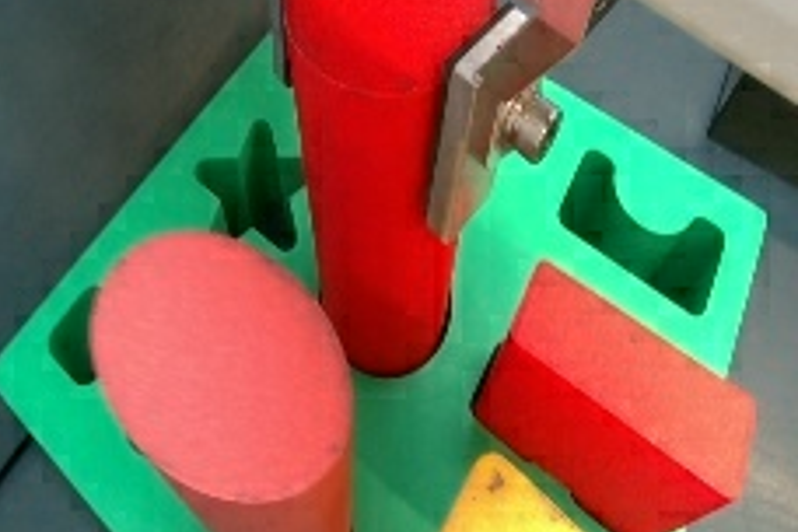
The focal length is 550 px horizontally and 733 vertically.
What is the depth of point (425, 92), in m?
0.113
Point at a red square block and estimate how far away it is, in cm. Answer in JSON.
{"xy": [645, 442], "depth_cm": 14.5}
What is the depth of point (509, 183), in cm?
24.1
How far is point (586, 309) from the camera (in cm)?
15.9
